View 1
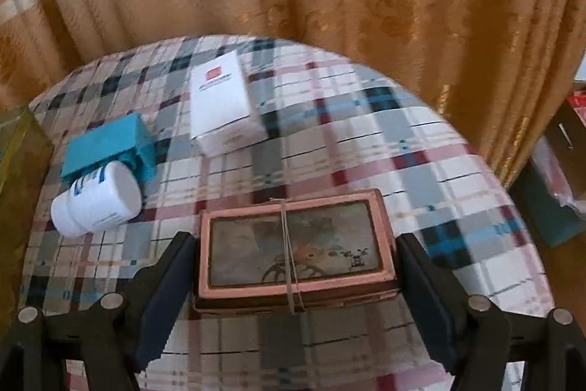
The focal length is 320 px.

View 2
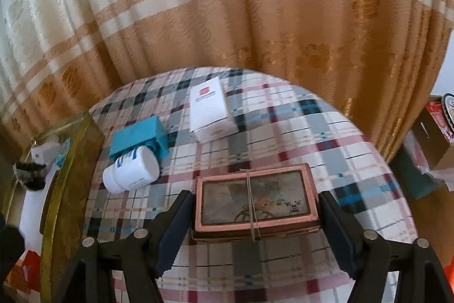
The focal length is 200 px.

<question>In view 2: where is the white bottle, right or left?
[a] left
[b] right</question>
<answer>a</answer>
